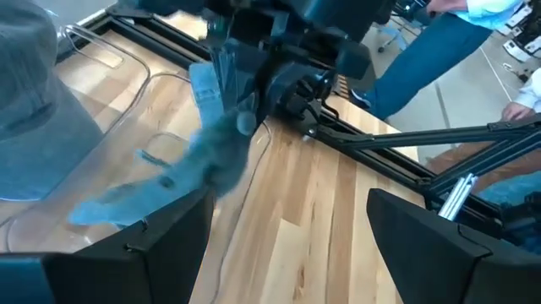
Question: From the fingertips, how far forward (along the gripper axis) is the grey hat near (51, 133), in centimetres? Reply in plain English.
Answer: Estimated 18.9 cm.

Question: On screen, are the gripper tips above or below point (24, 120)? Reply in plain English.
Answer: In the photo, the gripper tips are below point (24, 120).

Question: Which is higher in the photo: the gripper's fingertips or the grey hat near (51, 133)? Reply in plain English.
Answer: In the photo, the grey hat near (51, 133) appears higher than the gripper's fingertips.

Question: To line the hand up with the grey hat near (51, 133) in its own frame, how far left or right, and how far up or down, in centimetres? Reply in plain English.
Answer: Move 25.2 cm left and 2.4 cm down.

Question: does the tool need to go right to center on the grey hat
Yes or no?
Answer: No.

